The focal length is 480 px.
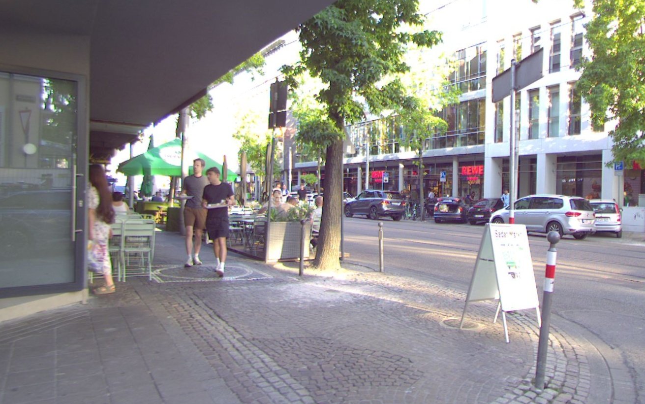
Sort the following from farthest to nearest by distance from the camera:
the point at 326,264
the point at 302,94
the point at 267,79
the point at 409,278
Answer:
the point at 302,94 > the point at 267,79 > the point at 326,264 > the point at 409,278

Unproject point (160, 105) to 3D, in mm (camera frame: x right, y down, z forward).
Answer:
(-4381, -2549, 13929)

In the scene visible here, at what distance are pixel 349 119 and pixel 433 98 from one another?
20.8m

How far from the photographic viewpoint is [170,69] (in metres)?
9.57

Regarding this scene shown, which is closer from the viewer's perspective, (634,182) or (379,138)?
(634,182)

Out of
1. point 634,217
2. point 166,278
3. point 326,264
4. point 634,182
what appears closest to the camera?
point 166,278

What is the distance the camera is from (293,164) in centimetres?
5868

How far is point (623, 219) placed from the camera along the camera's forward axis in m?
21.2

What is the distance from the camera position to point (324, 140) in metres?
8.75

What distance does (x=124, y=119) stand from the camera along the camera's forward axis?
1678 centimetres

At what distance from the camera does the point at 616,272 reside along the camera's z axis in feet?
29.5

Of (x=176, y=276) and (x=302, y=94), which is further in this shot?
(x=302, y=94)

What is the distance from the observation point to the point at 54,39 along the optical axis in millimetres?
5783

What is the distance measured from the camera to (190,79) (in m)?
10.4

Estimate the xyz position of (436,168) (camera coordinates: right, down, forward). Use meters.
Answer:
(8.13, -2.27, 33.61)

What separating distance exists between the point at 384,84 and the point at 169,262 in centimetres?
513

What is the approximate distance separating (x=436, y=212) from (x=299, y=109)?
19.2m

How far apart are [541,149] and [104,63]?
23.3 meters

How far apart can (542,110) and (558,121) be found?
52.8 inches

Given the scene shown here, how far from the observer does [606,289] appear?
7.30 m

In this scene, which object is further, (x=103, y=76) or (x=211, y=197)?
(x=103, y=76)

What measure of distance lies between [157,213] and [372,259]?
43.0 feet

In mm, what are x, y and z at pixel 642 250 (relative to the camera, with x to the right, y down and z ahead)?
(8765, 1268, 12337)
